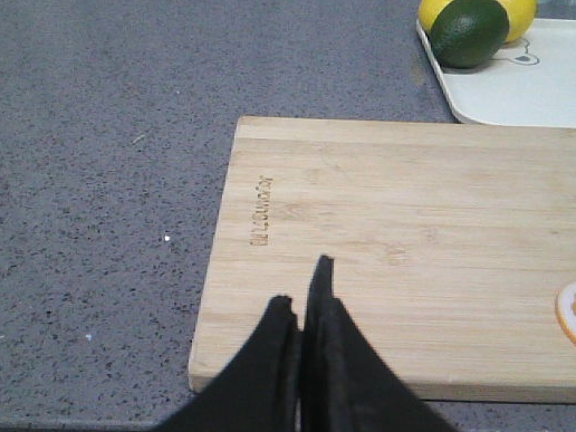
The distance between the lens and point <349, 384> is 8 centimeters.
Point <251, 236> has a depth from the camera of 32 centimeters.
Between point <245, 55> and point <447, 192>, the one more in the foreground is point <447, 192>.
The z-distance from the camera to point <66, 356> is 27 centimeters.
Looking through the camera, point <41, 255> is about 33 centimeters away.
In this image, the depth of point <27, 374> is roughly 27 centimeters.
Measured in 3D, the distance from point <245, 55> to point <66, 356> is 38 centimeters.
